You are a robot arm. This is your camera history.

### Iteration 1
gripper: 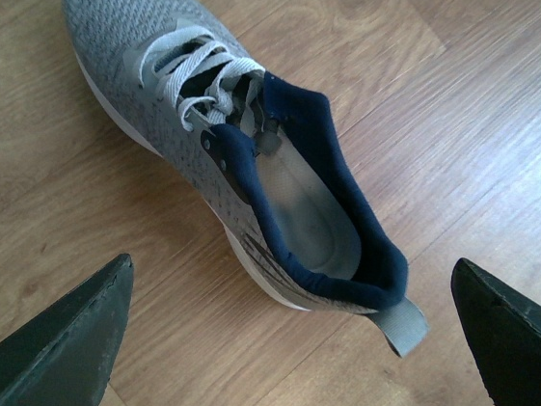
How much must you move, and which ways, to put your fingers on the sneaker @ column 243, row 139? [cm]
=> It's 1.6 cm left, 0.1 cm up and 8.2 cm forward.

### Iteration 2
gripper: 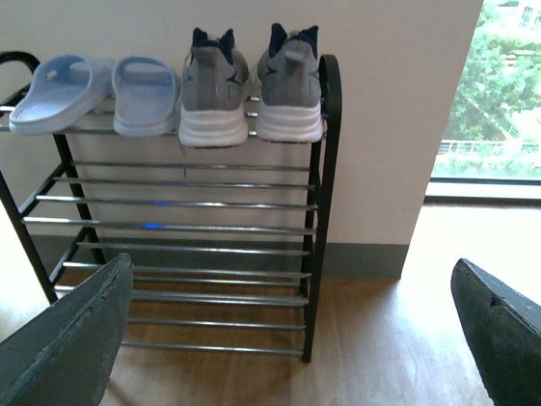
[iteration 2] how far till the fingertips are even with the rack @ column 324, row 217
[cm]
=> I'd say 33.7 cm.
